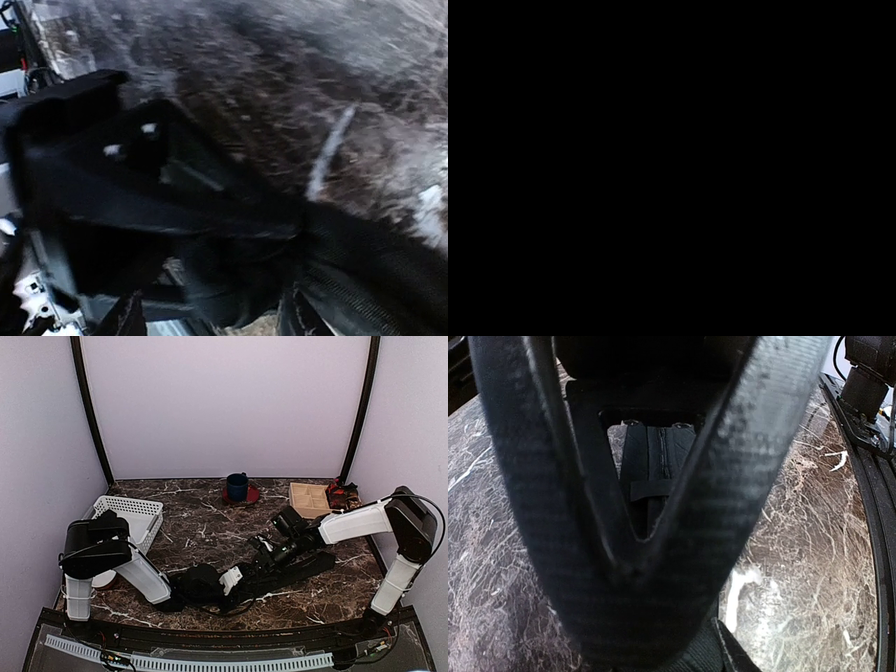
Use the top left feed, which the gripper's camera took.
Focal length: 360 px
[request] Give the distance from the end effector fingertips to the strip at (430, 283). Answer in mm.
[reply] The gap is 62 millimeters.
